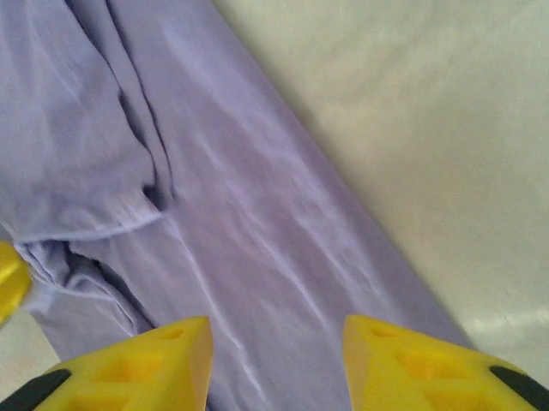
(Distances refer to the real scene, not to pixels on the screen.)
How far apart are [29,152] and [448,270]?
23.4 cm

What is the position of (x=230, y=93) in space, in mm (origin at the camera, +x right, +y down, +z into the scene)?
(-17, -47, 138)

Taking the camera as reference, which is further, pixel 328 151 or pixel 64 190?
pixel 64 190

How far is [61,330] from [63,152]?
0.452 feet

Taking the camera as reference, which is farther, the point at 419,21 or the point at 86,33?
the point at 86,33

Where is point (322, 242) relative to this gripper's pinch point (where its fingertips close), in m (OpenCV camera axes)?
(0.020, -0.020, 0.046)

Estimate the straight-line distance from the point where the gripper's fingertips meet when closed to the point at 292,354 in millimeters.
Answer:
80

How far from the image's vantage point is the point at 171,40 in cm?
14.3

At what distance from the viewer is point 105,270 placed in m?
0.204

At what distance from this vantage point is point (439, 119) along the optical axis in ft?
0.359

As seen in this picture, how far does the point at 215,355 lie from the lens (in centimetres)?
18.7

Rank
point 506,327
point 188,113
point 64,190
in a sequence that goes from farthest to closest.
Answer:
point 64,190, point 188,113, point 506,327

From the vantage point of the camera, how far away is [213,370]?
191mm

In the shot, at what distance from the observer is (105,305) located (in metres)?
0.213

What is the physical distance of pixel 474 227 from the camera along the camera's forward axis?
11.4cm

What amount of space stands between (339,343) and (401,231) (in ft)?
0.198

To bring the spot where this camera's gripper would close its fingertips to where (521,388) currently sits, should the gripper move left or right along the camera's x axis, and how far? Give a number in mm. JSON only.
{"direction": "right", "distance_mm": 41}

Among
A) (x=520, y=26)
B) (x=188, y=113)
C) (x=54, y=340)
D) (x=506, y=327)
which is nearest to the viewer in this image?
(x=520, y=26)

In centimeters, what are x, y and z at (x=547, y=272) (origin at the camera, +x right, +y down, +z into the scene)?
(9.0, 2.1, 10.8)

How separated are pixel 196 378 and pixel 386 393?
4.3 cm

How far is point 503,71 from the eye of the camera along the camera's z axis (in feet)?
0.324

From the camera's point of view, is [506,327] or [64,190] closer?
[506,327]

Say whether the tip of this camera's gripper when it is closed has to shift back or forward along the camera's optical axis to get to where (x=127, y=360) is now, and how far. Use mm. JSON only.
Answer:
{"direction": "back", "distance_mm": 22}

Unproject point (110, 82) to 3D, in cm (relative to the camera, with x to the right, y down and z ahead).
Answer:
(-7.9, -6.1, 16.4)

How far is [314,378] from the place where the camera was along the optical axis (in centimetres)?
16.2

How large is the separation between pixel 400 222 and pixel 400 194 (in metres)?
0.010

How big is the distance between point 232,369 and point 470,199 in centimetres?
14.6
